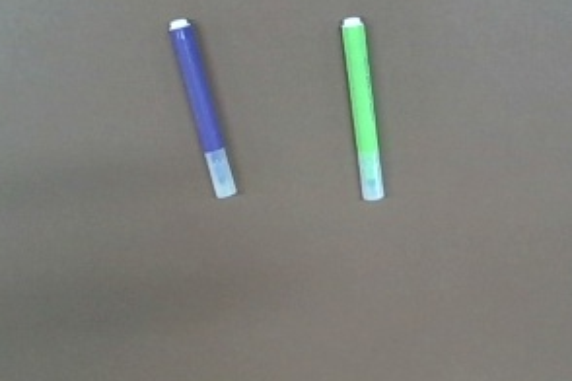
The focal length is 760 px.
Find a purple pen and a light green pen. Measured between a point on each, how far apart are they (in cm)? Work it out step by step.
Purple pen: at (183, 35), depth ~ 53.8 cm
Light green pen: at (353, 28), depth ~ 53.2 cm
Offset in the image plane ~ 12.0 cm
Depth offset = 53.8 - 53.2 = 0.6 cm
Distance = sqrt(offset in the image plane**2 + depth offset**2) = sqrt(12.0**2 + 0.6**2) = 12.0 cm
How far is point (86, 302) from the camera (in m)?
0.580
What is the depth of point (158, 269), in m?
0.574
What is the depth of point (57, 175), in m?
0.564
